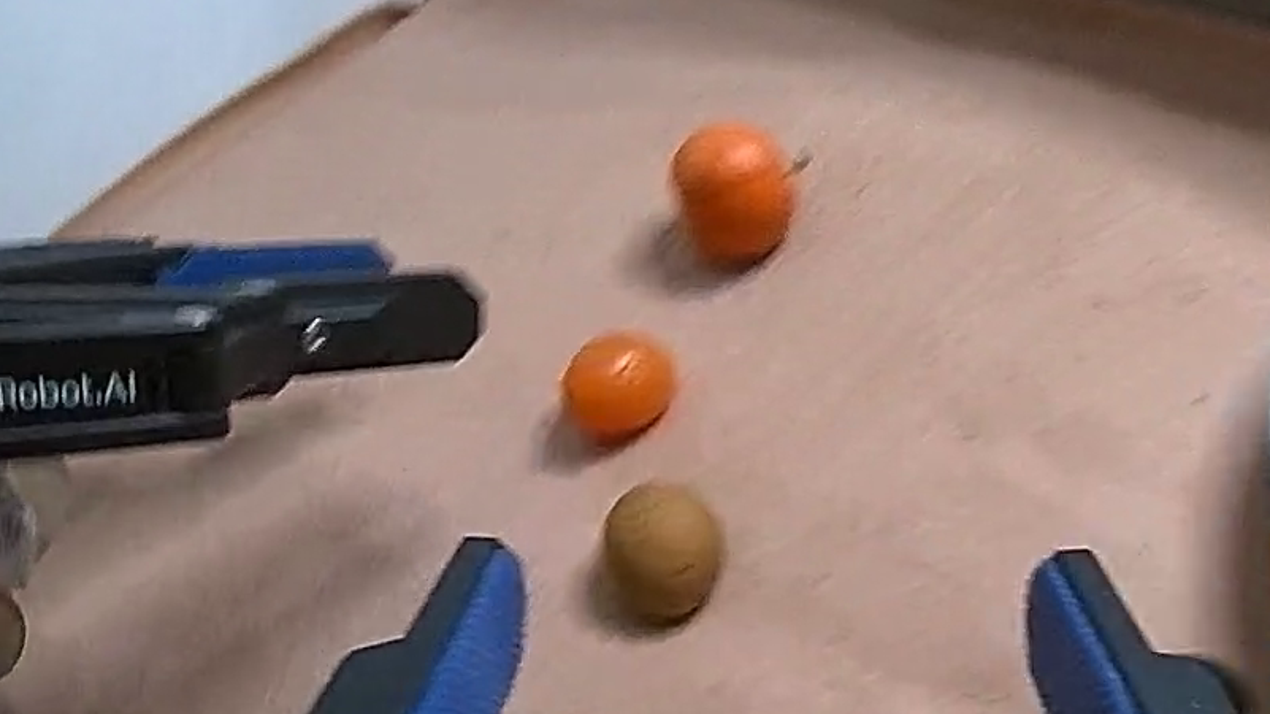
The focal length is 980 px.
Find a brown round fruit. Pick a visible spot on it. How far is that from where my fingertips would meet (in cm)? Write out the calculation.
Where the fingertips would meet: pixel (775, 584), depth ≈ 12.9 cm
Brown round fruit: pixel (663, 552), depth ≈ 18.6 cm
Ahead = object depth - fingertip depth = 18.6 - 12.9 = 5.7 cm
Right of the fingertips ≈ -2.1 cm
Down from the fingertips ≈ 1.0 cm
Straight-line distance = sqrt(ahead^2 + right^2 + down^2) = sqrt(5.7^2 + (-2.1)^2 + 1.0^2) = 6.2 cm
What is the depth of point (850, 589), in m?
0.19
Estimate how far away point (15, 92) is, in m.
0.30
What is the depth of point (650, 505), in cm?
19.2
